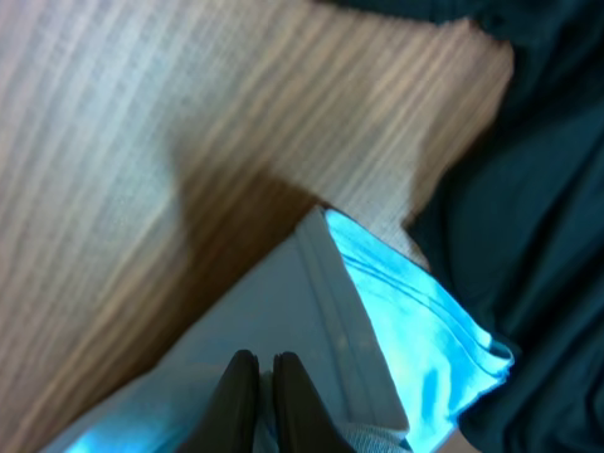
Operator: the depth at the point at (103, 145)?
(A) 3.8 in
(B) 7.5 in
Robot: (B)
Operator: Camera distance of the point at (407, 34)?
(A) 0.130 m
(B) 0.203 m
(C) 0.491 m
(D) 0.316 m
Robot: (B)
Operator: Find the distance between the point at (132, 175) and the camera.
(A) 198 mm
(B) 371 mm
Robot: (A)
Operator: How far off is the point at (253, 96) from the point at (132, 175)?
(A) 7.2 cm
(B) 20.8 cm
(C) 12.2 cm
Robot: (A)
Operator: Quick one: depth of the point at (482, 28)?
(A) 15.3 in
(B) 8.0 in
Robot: (B)
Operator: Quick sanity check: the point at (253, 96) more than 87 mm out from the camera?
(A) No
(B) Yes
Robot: (B)
